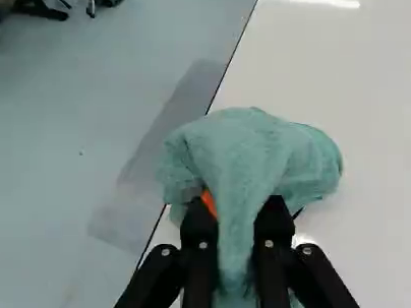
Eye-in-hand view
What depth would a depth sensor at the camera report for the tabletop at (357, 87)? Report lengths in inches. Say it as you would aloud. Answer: Twelve inches
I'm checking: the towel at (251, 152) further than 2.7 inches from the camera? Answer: Yes
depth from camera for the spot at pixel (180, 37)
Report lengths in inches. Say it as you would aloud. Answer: Sixty-seven inches
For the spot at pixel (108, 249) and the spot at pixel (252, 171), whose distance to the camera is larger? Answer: The spot at pixel (108, 249)
